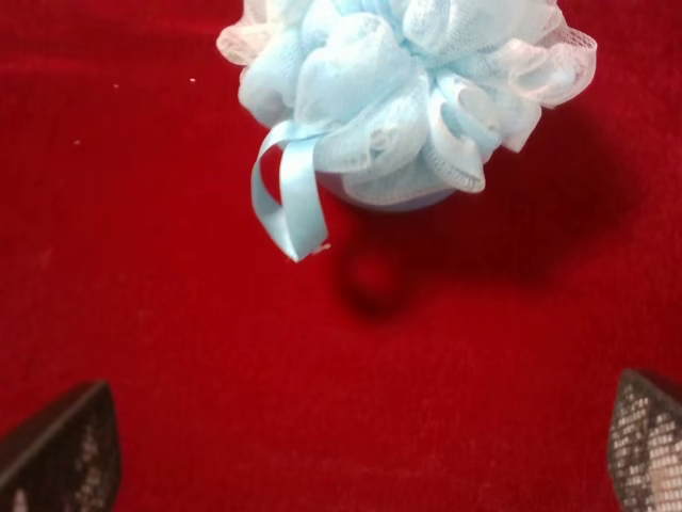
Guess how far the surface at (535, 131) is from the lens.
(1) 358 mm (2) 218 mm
(1)
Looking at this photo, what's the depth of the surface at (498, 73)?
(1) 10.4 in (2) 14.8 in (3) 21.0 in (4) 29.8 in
(1)
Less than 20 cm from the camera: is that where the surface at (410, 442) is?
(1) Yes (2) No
(2)
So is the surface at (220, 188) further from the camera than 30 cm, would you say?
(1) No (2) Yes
(2)
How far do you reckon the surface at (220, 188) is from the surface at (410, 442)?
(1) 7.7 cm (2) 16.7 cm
(2)
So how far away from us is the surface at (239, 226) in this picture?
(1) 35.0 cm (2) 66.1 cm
(1)
